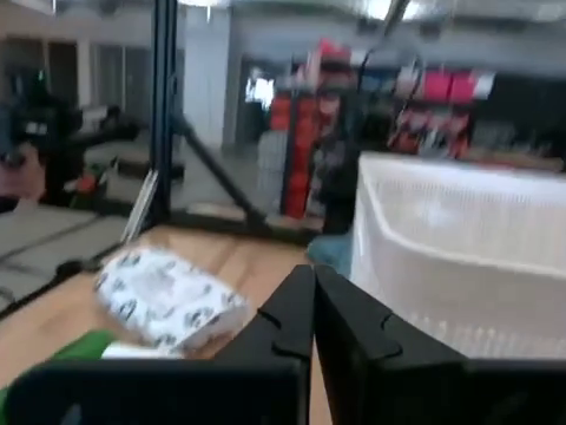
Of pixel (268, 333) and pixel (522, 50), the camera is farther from pixel (522, 50).
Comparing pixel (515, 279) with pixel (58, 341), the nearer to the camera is pixel (515, 279).
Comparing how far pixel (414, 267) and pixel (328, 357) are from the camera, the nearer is pixel (328, 357).
